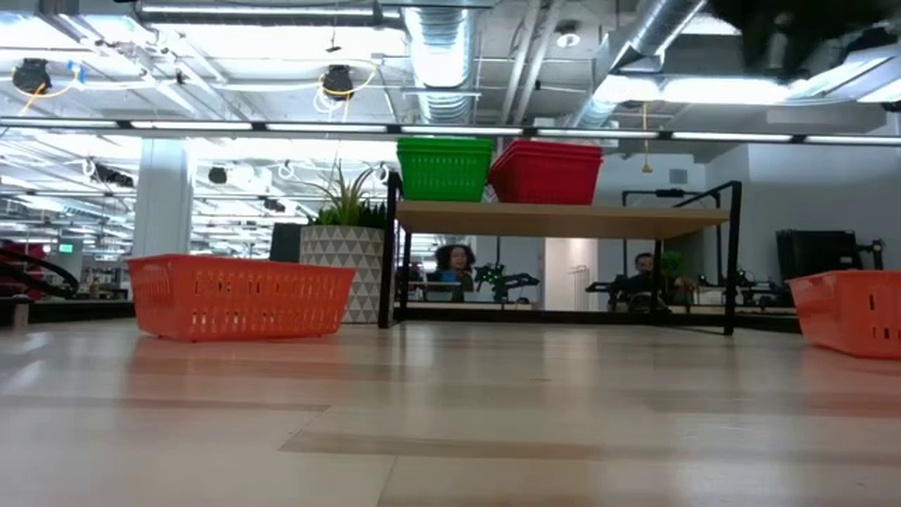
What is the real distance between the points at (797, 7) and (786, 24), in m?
0.016
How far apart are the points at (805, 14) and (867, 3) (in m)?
0.044
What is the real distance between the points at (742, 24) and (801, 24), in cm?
6.2
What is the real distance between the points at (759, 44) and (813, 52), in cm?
5.6
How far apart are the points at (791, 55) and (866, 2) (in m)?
0.067
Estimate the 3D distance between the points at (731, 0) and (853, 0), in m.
0.116
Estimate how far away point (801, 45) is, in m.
0.420
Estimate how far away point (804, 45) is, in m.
0.417
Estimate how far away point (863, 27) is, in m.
0.435
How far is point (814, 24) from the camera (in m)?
0.414
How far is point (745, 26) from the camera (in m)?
0.415
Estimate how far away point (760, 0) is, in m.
0.396
